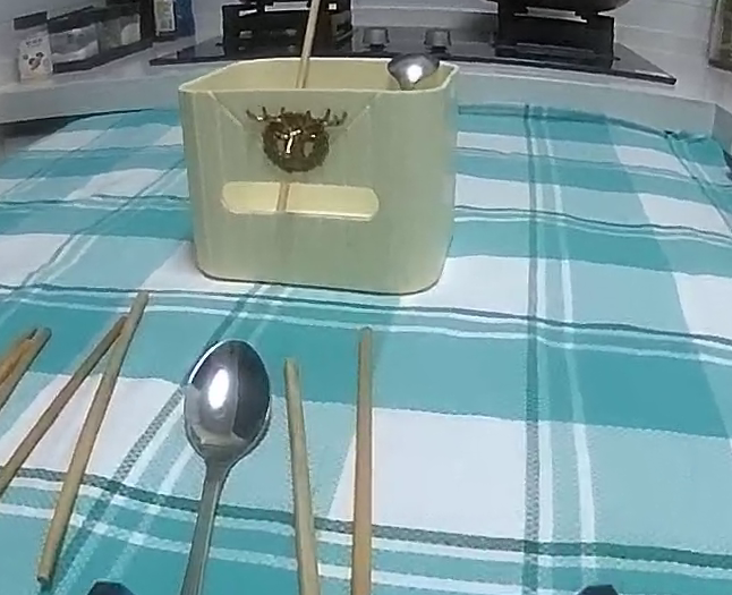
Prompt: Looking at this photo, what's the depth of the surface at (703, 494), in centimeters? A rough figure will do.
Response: It's about 26 cm away.

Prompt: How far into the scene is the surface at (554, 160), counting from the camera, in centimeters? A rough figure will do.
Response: Its depth is about 68 cm.

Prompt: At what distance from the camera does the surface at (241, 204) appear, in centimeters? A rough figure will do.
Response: I'd estimate 42 cm.

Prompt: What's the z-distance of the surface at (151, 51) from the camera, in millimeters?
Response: The camera is 1157 mm from the surface at (151, 51).

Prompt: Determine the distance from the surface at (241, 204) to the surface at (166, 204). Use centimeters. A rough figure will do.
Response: About 18 cm, straight-line.

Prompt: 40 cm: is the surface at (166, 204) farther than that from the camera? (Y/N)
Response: Y.

